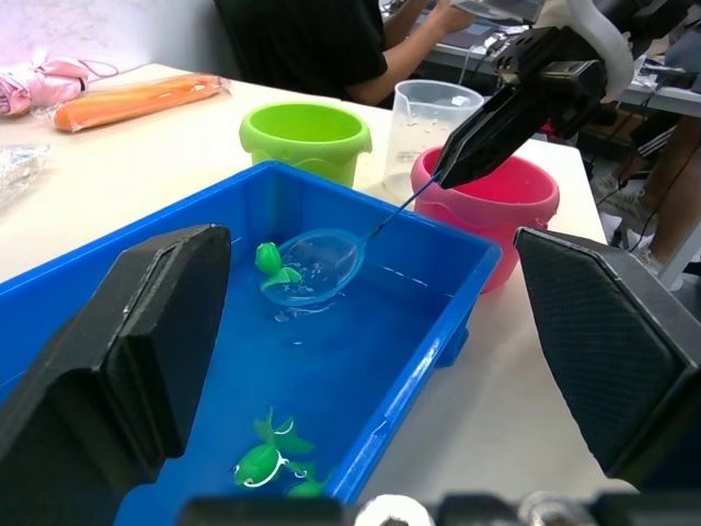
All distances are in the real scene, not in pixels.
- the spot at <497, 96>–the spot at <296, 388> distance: 201 mm
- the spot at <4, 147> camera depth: 436 mm
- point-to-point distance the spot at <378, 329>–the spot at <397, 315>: 20 mm
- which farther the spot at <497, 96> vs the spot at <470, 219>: the spot at <470, 219>
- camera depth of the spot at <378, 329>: 289 mm
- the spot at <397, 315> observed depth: 302 mm
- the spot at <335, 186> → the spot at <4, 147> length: 367 mm
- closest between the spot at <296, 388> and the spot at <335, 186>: the spot at <296, 388>
